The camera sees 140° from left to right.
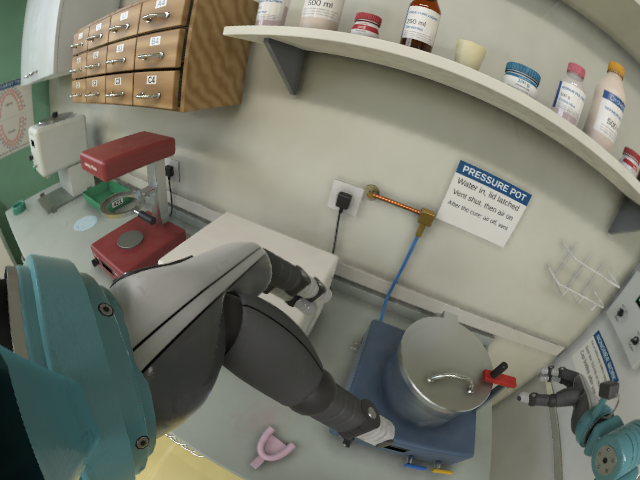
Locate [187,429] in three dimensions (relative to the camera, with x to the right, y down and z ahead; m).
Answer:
(-0.269, 0.385, 0.387)

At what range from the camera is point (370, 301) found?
2.619 ft

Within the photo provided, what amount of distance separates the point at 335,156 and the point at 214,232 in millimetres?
352

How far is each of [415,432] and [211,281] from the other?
0.536m

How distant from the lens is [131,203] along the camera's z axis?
964 millimetres

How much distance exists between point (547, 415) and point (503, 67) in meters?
1.111

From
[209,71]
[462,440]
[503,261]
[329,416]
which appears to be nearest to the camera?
[329,416]

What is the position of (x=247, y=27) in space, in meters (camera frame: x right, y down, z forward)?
(-0.132, -0.386, 0.353)

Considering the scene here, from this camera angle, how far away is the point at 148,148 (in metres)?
0.537

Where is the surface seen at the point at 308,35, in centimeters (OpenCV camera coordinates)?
(-1.9, -33.2, 33.6)

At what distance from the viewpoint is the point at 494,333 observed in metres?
0.691

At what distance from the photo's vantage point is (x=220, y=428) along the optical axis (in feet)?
1.351

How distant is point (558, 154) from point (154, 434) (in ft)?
2.462

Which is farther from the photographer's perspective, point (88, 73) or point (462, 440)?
point (88, 73)

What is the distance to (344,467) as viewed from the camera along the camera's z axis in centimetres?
39.1

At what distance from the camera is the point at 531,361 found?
0.701 meters

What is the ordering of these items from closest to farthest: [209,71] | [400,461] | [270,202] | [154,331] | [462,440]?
1. [154,331]
2. [462,440]
3. [400,461]
4. [209,71]
5. [270,202]

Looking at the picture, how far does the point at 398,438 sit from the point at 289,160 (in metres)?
0.706

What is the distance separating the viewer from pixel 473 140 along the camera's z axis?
49.4 cm

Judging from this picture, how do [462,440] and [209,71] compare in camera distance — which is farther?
[209,71]

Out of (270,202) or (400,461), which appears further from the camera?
(270,202)

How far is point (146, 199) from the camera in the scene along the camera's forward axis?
0.981m

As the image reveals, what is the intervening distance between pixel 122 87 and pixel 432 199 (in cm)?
85.5
